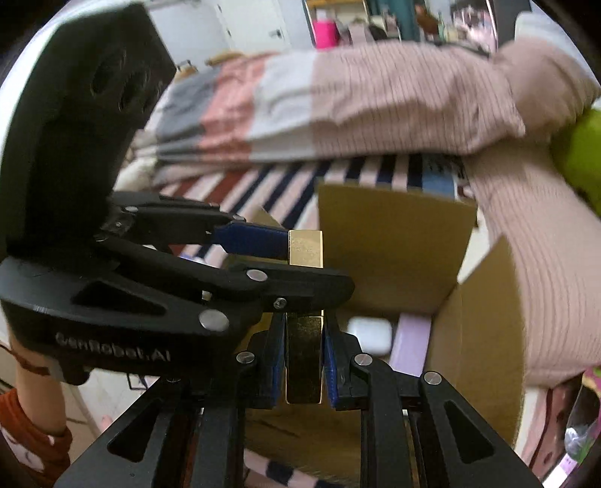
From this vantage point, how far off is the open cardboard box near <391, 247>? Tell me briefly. About 0.176 m.
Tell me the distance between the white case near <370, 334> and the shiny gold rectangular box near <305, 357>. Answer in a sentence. The distance is about 0.150 m.
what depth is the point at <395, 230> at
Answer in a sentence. That's 0.166 m.
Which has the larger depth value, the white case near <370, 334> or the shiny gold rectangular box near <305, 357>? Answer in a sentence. It's the white case.
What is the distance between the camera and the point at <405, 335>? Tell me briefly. Close to 0.215 m.
